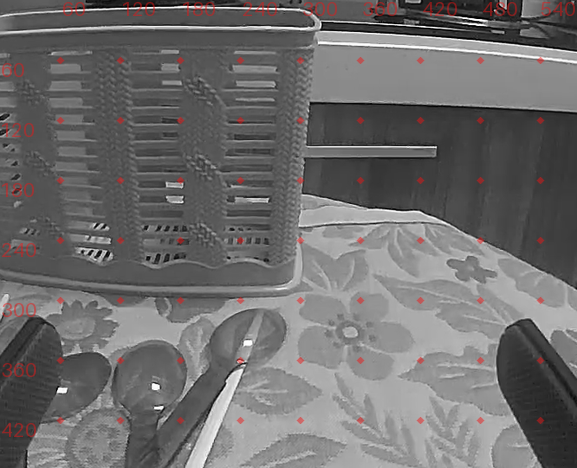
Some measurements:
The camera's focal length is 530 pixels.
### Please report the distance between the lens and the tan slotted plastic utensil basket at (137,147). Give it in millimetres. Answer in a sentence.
The picture puts the tan slotted plastic utensil basket at (137,147) at a depth of 245 mm.

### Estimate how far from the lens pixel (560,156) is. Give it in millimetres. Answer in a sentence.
Pixel (560,156) is at a depth of 496 mm.

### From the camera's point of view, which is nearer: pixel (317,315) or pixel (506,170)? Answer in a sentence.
Pixel (317,315) and pixel (506,170) differ in depth, and the closer of them is pixel (317,315).

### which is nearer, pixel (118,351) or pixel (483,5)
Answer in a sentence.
Comparing pixel (118,351) with pixel (483,5), the nearer to the camera is pixel (118,351).

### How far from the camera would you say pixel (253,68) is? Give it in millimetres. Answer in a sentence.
Pixel (253,68) has a depth from the camera of 229 mm.

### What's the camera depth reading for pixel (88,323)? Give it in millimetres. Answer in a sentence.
The distance from the camera to pixel (88,323) comes out to 262 mm.

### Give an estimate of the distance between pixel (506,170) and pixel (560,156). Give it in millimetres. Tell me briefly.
Straight-line distance, pixel (506,170) to pixel (560,156): 67 mm.

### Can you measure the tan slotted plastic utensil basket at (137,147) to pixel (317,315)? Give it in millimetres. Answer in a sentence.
The real-world distance between the tan slotted plastic utensil basket at (137,147) and pixel (317,315) is approximately 126 mm.

